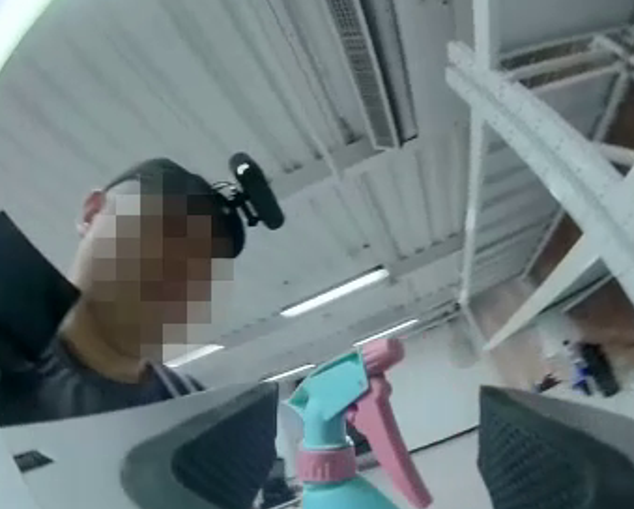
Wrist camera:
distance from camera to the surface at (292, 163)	2.0 m
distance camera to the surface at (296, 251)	2.9 m
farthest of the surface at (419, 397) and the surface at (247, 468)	The surface at (419, 397)
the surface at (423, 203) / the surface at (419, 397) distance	5.0 m
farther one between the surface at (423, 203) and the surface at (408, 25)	The surface at (423, 203)
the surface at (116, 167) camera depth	1.6 m
